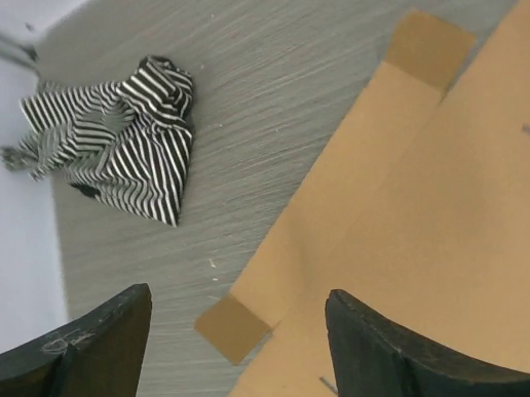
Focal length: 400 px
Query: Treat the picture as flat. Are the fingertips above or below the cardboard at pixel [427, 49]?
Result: Below.
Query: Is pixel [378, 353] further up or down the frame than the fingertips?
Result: Down.
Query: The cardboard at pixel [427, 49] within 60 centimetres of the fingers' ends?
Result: Yep.
